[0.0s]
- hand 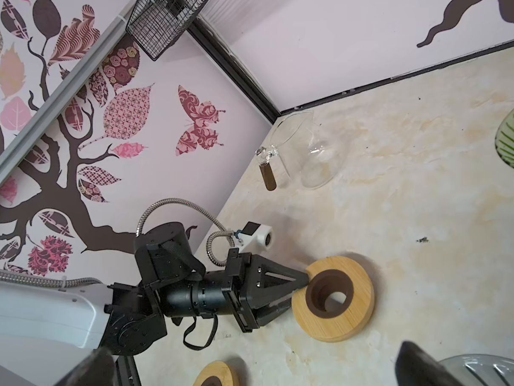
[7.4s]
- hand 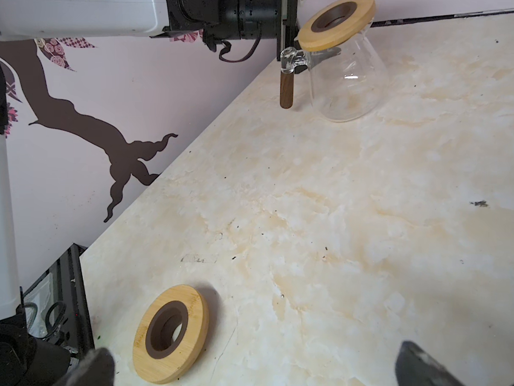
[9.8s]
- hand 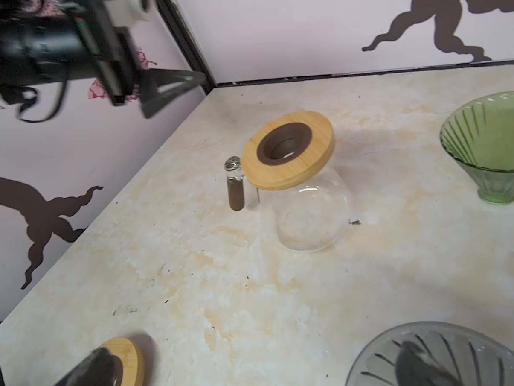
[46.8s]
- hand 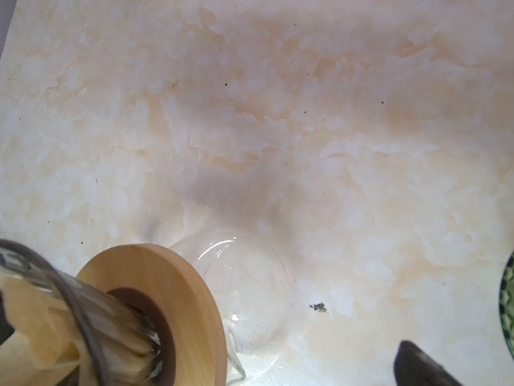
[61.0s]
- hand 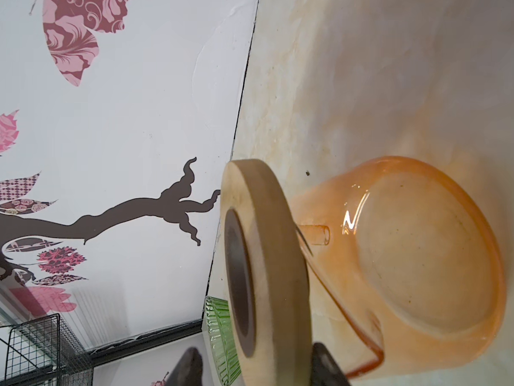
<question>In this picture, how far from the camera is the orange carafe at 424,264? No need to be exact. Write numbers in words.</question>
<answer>sixteen centimetres</answer>
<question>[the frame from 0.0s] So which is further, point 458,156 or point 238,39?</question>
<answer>point 238,39</answer>
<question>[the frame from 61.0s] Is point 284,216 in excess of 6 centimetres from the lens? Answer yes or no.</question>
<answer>yes</answer>
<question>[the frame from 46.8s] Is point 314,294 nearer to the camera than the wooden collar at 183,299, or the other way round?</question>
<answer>the wooden collar at 183,299</answer>
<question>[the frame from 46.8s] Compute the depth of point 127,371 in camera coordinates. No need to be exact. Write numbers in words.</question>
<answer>ten centimetres</answer>
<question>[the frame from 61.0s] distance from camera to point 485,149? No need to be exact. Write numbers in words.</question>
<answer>thirteen centimetres</answer>
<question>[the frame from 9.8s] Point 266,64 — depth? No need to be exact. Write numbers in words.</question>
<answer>seventy-one centimetres</answer>
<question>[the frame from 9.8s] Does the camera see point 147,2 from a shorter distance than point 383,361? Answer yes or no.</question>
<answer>no</answer>
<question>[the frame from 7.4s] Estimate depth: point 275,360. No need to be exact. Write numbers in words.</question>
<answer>twenty-seven centimetres</answer>
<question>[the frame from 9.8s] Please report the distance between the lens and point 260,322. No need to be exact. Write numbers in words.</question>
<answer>thirty-two centimetres</answer>
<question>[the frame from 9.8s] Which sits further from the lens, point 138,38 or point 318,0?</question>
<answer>point 138,38</answer>
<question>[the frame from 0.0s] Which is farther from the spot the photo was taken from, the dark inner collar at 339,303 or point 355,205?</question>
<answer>point 355,205</answer>
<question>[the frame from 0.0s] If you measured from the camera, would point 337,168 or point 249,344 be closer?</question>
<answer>point 249,344</answer>
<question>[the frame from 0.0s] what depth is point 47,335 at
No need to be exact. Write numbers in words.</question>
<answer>thirty-two centimetres</answer>
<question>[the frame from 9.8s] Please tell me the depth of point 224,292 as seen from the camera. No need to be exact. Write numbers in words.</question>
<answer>thirty-six centimetres</answer>
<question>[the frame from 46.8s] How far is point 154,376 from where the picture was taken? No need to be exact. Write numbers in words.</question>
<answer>thirteen centimetres</answer>
